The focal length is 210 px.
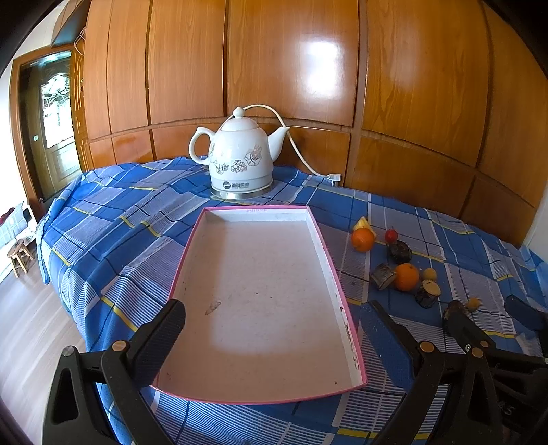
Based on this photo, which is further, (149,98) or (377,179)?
(149,98)

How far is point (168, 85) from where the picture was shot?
21.01 inches

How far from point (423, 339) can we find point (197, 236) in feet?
1.160

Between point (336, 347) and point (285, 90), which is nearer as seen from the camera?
point (336, 347)

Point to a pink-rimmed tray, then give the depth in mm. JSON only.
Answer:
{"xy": [325, 259], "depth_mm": 268}

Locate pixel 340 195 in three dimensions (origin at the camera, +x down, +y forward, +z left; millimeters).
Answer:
(-102, 480, -163)

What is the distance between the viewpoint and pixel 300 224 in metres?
0.364

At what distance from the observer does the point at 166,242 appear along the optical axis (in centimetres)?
31.0

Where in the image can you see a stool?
[16, 254]

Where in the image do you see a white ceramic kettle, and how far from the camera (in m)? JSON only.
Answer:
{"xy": [239, 154], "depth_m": 0.396}

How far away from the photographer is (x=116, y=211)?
41.8cm

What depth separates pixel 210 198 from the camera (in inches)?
17.74

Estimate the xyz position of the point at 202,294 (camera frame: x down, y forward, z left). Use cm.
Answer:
(6.8, 24.1, 8.5)

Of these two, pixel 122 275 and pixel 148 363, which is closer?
pixel 148 363

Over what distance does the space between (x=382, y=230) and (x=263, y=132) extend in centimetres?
32.2

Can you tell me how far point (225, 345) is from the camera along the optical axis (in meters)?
0.191

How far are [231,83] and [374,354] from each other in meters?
0.694

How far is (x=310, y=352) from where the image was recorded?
0.187 meters

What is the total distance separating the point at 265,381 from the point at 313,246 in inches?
8.20

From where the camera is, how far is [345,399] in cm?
14.5
